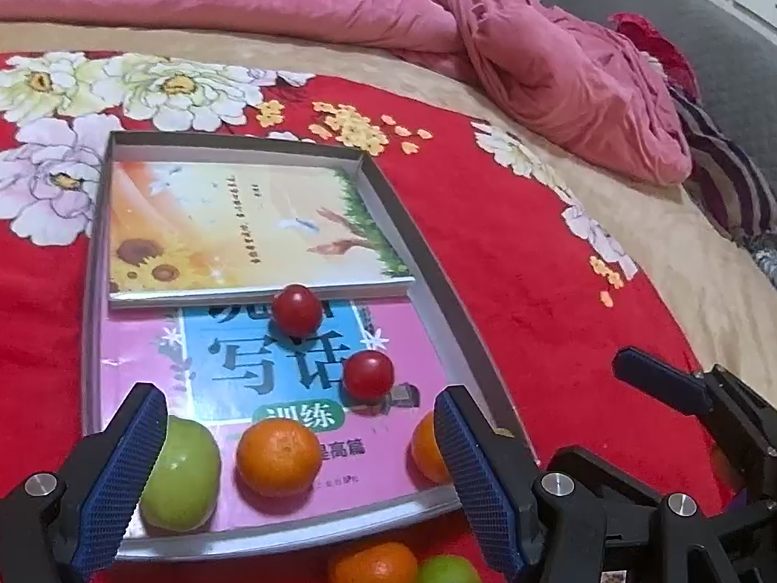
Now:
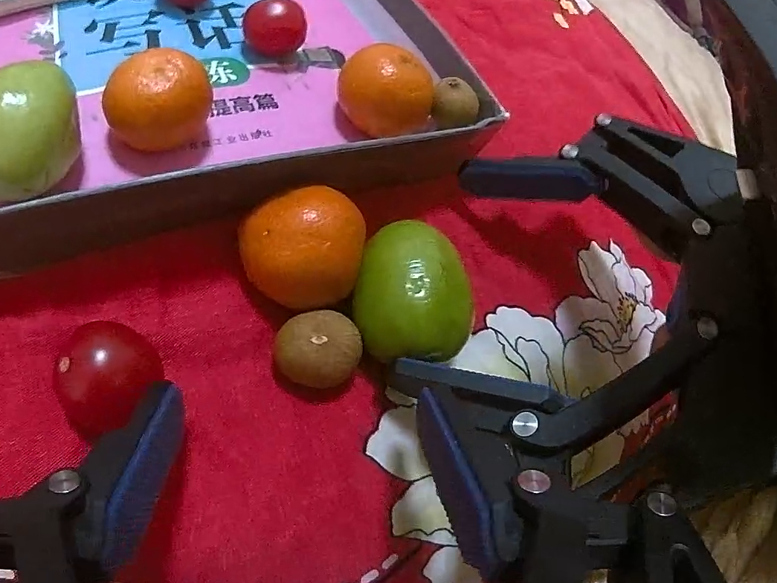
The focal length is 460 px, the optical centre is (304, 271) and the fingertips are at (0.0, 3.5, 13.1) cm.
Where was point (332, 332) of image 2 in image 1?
out of view
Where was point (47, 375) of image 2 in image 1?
out of view
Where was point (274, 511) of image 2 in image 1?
out of view
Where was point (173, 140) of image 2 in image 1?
[288, 493]
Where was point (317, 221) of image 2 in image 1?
[386, 574]
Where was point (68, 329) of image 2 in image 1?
out of view
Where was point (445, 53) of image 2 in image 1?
[499, 399]
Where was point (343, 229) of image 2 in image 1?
[403, 574]
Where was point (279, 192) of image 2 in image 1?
[361, 546]
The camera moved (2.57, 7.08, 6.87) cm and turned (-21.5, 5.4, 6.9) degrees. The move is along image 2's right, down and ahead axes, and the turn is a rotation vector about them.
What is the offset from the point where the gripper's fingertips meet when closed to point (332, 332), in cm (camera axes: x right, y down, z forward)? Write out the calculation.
Match in image 1: out of view, so can't triangulate
Estimated depth ≈ 13.7 cm
Right of the camera = (x − centre x) × depth ÷ focal length = (332 − 304) × 13.7 ÷ 460 = 0.8 cm
Down from the camera = (y − centre y) × depth ÷ focal length = (332 − 271) × 13.7 ÷ 460 = 1.8 cm
Offset = (right, down, depth) − fingertips = (0.8, 1.8, 13.7) − (0.0, 3.5, 13.1) = (0.8, -1.7, 0.6) cm
Between the fingers? maybe
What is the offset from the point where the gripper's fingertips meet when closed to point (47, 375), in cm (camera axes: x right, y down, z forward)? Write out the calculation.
Match in image 1: out of view, so can't triangulate
Estimated depth ≈ 12.0 cm
Right of the camera ≈ -7.7 cm
Down from the camera ≈ 3.1 cm
Offset = (right, down, depth) − fingertips = (-7.7, 3.1, 12.0) − (0.0, 3.5, 13.1) = (-7.7, -0.4, -1.1) cm
Between the fingers? no
